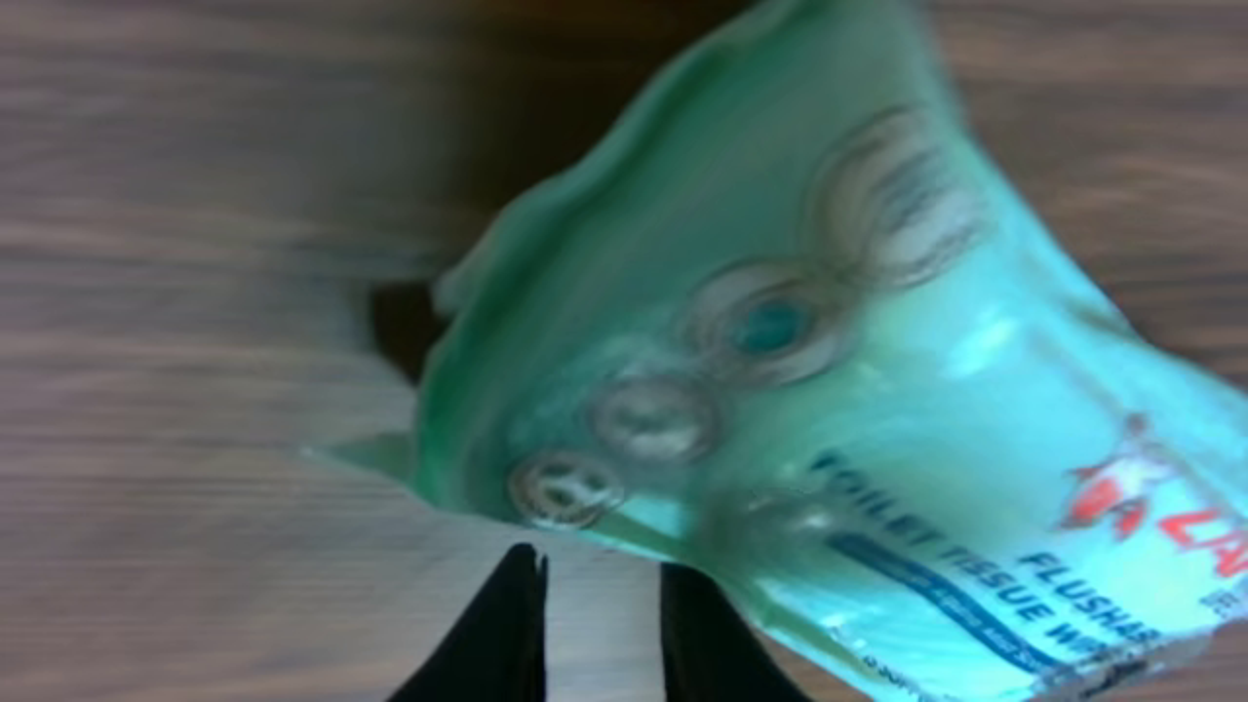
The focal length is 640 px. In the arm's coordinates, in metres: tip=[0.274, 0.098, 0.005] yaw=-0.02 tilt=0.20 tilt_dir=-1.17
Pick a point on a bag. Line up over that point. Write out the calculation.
Bag: pixel (790, 377)
Spot straight below the gripper: (610, 508)
Error right in the image: about 0.020 m
Error up in the image: about 0.037 m
Image right, in the arm's axes = (cos(yaw), sin(yaw)) = (cos(-0.02), sin(-0.02)) = (1.000, -0.020)
Image up, in the arm's axes = (-sin(yaw), cos(yaw)) = (0.020, 1.000)
Move = error right * image right + error up * image up = 0.020 * (1.000, -0.020) + 0.037 * (0.020, 1.000) = (0.021, 0.037) m
Target = tip + move = (0.274, 0.098) + (0.021, 0.037) = (0.295, 0.135) m
Length of the move = sqrt(0.021^2 + 0.037^2) = 0.043 m
Lined up before the move (within 0.02 m)? 0.043 >= 0.02, so no
